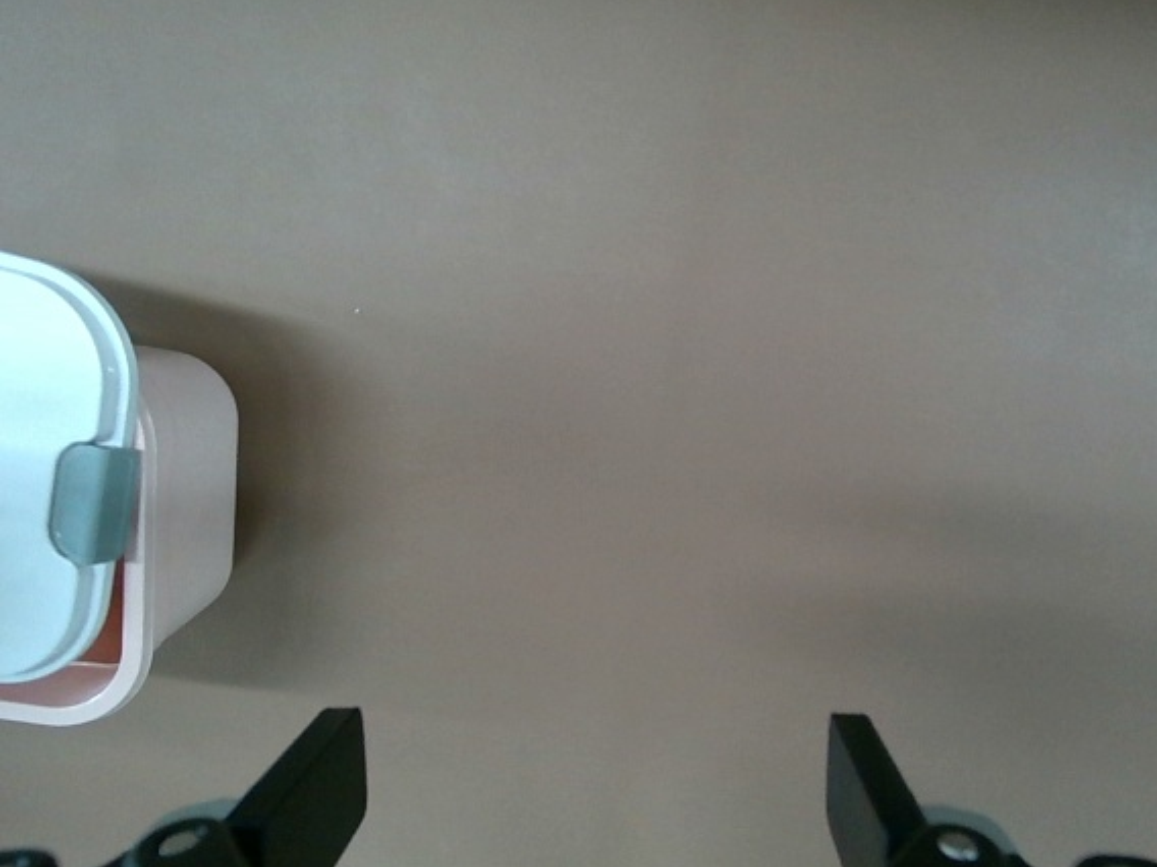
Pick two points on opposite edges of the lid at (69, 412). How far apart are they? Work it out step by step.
Physical size ≈ 20.8 cm
Endpoints: (69, 275), (69, 662)
Size in pixels = 662 - 275 = 387 px
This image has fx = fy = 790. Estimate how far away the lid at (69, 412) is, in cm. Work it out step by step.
Distance = focal length × physical size / size in pixels = 790 × 20.8 / 387 = 42.5 cm
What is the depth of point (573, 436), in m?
0.57
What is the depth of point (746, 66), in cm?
51.5
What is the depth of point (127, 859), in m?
0.10
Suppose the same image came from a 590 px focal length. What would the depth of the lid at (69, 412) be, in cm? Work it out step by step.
Distance = focal length × physical size / size in pixels = 590 × 20.8 / 387 = 31.7 cm
